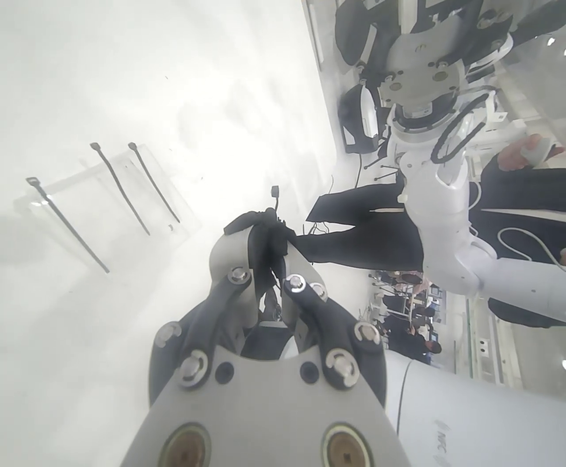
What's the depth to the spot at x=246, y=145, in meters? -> ~0.320 meters
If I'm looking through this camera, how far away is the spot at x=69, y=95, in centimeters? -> ~16.2 centimeters
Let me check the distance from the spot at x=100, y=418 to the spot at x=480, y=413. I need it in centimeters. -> ~41.0 centimeters
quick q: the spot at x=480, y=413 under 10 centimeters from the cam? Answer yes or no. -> no
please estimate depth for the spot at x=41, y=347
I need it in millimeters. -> ~158 millimeters
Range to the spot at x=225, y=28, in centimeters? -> ~27.6 centimeters
